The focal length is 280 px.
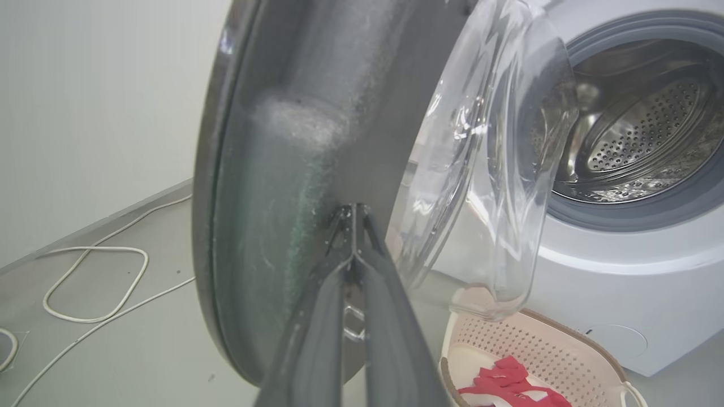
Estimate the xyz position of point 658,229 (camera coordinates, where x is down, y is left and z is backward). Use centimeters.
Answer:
(5.5, -50.8, -44.7)

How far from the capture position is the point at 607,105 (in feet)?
2.252

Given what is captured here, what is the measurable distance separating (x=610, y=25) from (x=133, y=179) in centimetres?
117.1

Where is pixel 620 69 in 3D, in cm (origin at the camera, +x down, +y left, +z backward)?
(-30.9, -63.0, -63.6)

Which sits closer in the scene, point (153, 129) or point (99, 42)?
point (99, 42)

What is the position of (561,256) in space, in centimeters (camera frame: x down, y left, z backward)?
(11.7, -40.0, -53.9)

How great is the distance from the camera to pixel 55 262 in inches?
28.83

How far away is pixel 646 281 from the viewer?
1.551 feet

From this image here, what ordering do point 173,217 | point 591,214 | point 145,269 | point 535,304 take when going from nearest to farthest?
point 591,214
point 535,304
point 145,269
point 173,217

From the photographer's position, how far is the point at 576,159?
30.76 inches

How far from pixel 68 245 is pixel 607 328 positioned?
4.574ft

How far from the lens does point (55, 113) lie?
25.95 inches

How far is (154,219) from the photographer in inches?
35.37

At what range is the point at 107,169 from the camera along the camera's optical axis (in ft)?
2.595

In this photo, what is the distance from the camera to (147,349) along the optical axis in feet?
1.856

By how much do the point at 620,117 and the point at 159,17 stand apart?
1.242m

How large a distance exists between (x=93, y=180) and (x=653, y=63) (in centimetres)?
148.1

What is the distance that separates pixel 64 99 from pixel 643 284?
4.379ft

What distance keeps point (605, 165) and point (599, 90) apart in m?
0.207

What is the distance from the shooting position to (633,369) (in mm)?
570

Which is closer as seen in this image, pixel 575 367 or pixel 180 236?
pixel 575 367

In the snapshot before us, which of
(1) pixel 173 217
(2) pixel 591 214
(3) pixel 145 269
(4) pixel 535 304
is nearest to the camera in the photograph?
(2) pixel 591 214
